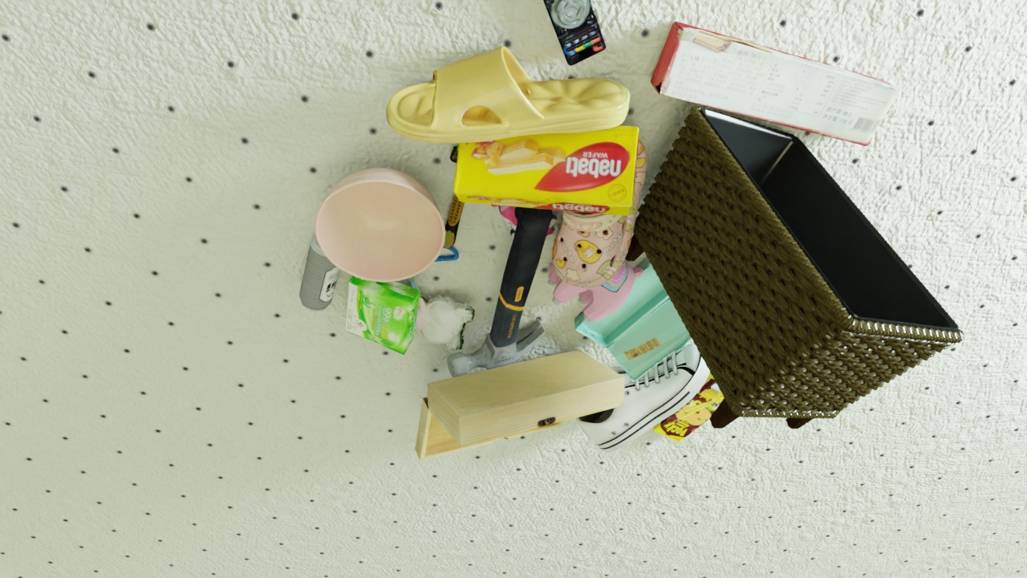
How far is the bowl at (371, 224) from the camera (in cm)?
89.4
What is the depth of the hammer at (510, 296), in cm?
96.9
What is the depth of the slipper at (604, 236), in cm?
86.8
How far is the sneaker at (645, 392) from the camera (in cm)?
113.3
